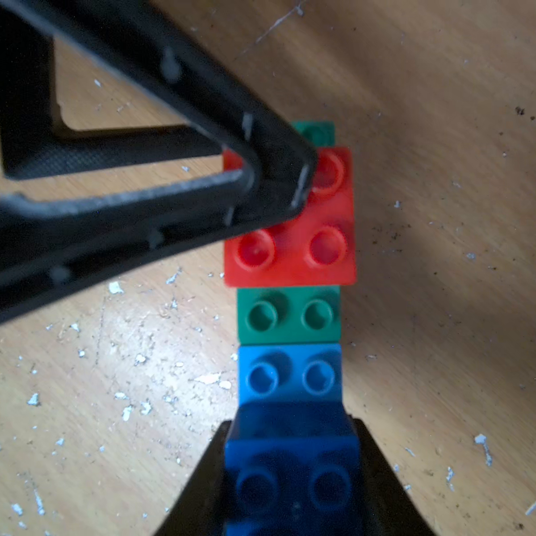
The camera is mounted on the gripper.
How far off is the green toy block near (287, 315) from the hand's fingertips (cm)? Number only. 3.8
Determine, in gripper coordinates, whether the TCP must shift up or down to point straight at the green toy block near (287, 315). up
